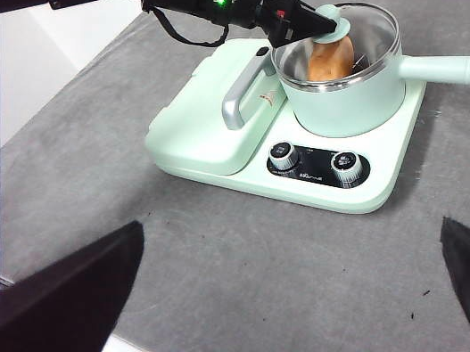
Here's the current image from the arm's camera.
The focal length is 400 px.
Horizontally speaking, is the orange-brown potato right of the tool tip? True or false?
True.
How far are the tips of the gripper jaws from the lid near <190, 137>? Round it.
It's 44 centimetres.
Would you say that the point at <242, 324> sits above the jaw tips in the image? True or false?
False.
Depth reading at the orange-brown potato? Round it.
That's 49 centimetres.
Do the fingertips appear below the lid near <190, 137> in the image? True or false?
True.
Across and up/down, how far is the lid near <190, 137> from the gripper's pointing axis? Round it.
Go 14 centimetres to the left and 13 centimetres down.
